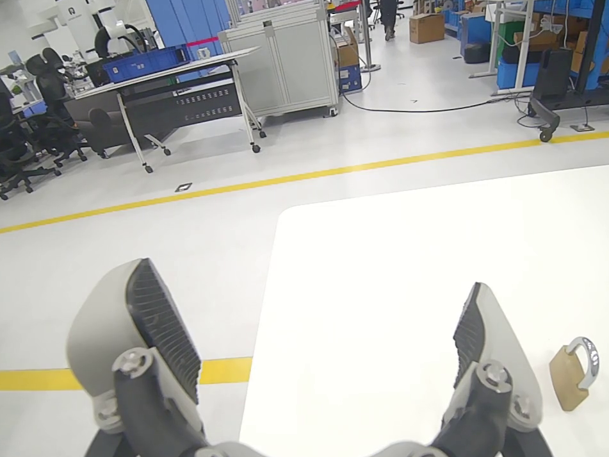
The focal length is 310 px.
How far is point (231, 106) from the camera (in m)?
2.612
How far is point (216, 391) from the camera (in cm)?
108.3
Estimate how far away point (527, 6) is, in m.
2.273
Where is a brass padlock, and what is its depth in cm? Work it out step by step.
Location: (570, 380)
Opposite edges: (566, 346), (586, 397)
Size in pixels = √((586 − 566)² + (397 − 346)²) = 55 px
Real size ≈ 4.2 cm
Distance from the camera = focal length × real size ÷ size in pixels = 310 × 4.2 ÷ 55 = 23.7 cm
